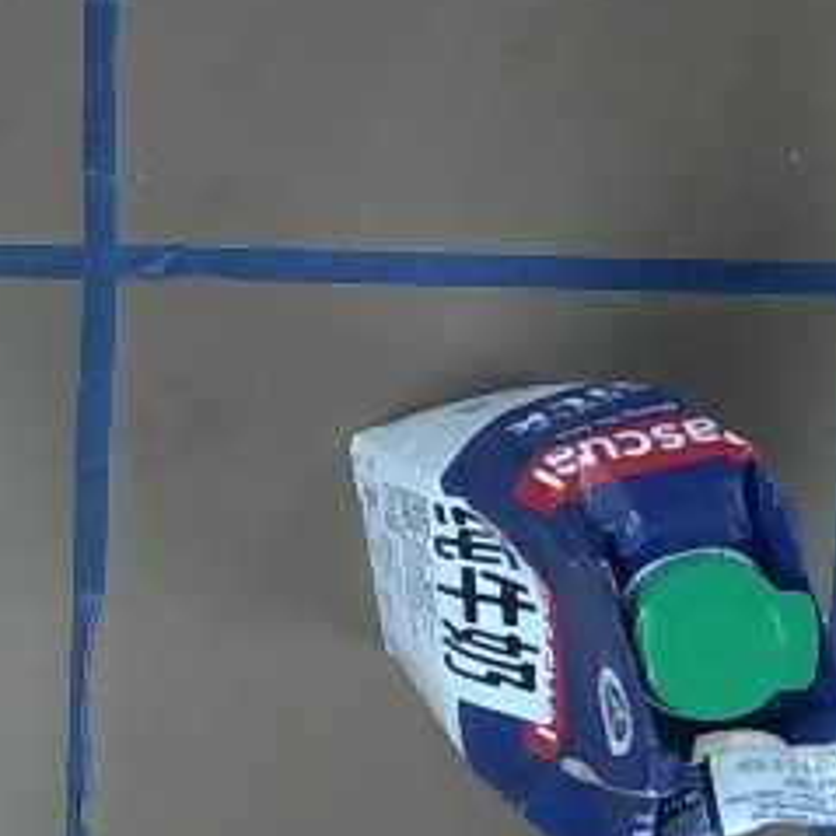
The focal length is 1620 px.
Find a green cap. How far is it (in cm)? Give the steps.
Position in the image: (729, 638)
Opposite edges: (634, 636), (816, 636)
Apparent span = 816 - 634 = 182 px
Physical span ≈ 3.5 cm
Depth = focal length · physical span / apparent span = 1620 · 3.5 / 182 = 31.2 cm
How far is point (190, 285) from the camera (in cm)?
48.8
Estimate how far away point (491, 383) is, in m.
0.496
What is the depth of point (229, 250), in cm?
48.7
